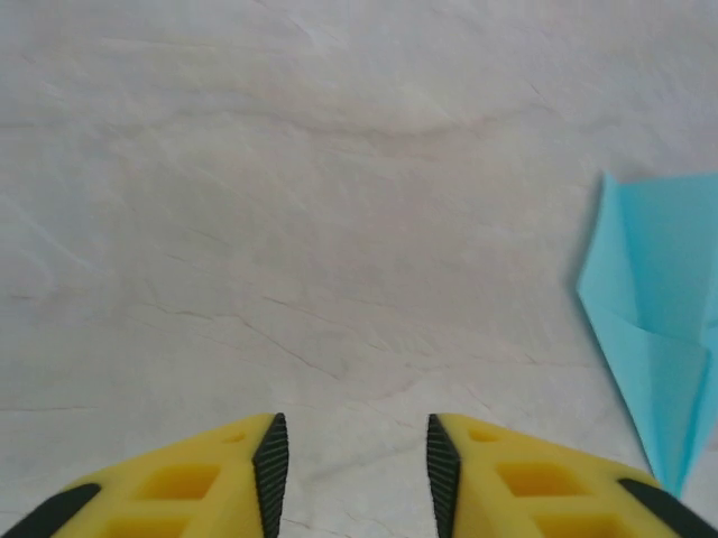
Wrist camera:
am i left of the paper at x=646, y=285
yep

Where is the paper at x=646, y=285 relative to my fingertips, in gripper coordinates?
right: 189 millimeters, down: 59 millimeters and forward: 180 millimeters

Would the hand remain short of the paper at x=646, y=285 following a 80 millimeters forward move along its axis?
yep

